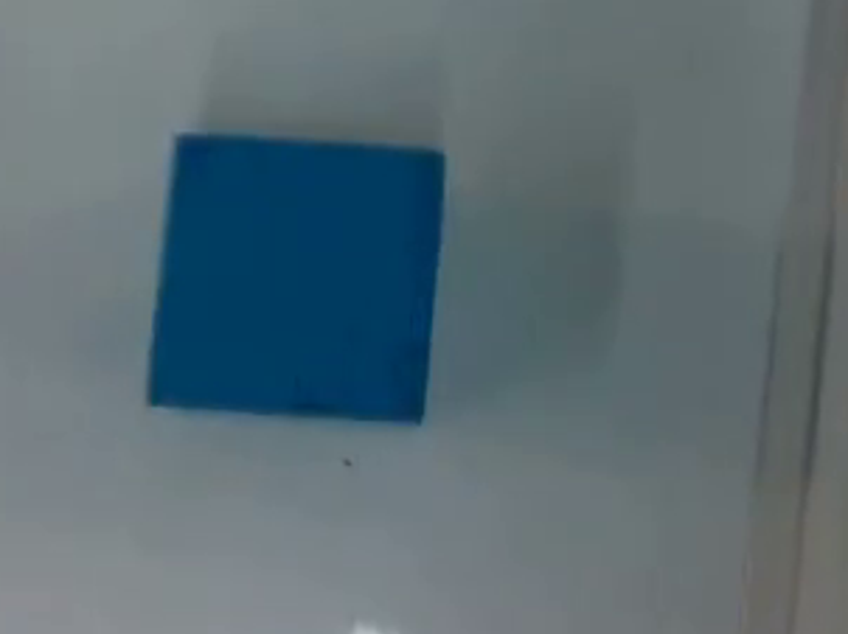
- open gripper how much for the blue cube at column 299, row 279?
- About 47mm.
